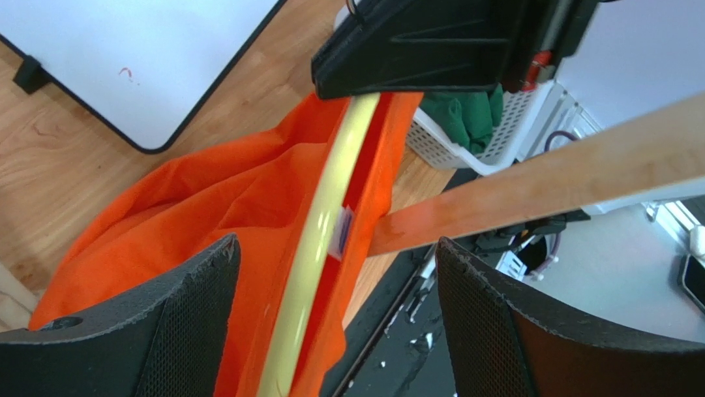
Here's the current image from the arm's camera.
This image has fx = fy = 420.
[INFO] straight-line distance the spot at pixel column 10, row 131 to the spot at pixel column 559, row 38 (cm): 46.4
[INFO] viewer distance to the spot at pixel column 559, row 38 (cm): 16.8
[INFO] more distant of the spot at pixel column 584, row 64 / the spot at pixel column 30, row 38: spot at pixel column 584, row 64
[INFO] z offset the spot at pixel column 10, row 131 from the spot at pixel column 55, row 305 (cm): 8.2
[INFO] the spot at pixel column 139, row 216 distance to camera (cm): 37.4
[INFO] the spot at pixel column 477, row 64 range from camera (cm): 18.8
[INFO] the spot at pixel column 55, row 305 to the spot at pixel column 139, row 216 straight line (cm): 9.7
